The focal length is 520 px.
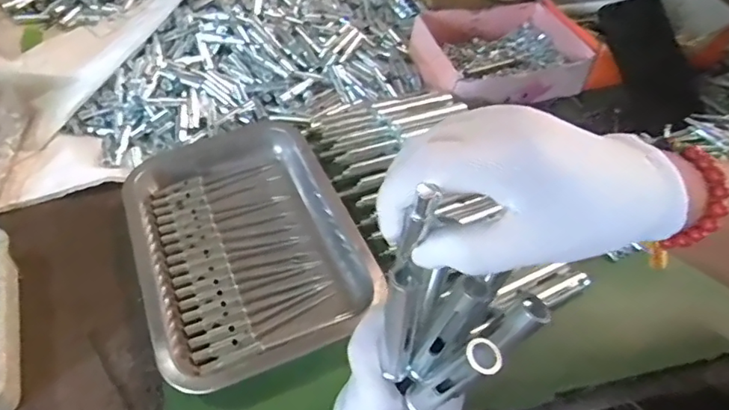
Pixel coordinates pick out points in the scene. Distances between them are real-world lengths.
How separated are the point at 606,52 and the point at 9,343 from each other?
651 millimetres

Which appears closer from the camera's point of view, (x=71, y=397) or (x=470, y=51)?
(x=71, y=397)

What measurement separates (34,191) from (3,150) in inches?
2.62

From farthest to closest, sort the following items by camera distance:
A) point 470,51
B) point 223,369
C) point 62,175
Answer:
point 470,51, point 62,175, point 223,369

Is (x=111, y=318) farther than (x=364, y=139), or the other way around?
(x=364, y=139)

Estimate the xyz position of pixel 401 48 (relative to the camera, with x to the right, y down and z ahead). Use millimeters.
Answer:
(47, -207, 679)

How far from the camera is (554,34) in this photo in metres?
0.654

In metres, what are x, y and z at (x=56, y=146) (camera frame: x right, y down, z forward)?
(-0.351, -0.067, 0.552)

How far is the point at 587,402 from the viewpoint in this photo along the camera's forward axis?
42.3 cm

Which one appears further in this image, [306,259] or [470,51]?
[470,51]

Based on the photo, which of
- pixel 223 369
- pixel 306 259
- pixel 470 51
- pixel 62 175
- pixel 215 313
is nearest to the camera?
pixel 223 369

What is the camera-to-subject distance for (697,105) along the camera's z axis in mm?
632

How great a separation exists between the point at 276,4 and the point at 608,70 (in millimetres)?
408

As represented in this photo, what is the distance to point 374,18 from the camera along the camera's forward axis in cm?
72.0

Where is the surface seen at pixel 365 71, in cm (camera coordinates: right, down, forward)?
(-0.1, -16.4, 63.0)

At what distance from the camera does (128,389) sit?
41.0 cm

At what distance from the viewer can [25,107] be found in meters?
0.564

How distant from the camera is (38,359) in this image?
16.39 inches

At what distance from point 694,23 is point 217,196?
694 millimetres

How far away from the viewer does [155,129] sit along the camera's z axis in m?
0.562

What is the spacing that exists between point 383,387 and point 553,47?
1.650 ft

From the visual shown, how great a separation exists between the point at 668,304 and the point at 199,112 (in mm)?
487

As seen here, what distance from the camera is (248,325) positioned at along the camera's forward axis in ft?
1.407
